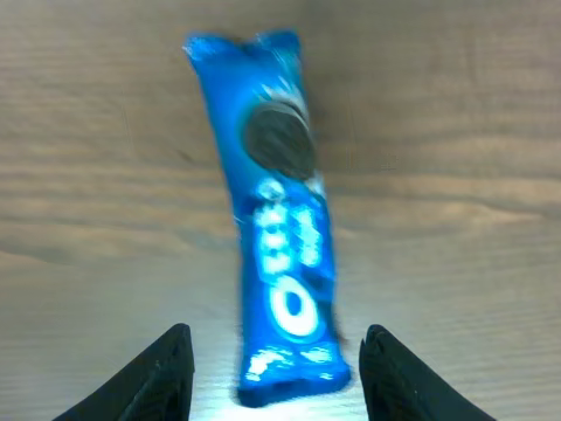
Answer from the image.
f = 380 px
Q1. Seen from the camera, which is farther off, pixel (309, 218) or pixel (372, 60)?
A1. Pixel (372, 60).

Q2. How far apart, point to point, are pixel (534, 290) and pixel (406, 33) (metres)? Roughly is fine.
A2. About 0.17 meters.

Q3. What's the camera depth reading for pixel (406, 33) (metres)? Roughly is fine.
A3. About 0.22 meters.

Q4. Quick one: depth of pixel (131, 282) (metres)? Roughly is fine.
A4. About 0.21 meters.

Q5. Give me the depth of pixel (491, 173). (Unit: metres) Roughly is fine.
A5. About 0.22 meters.

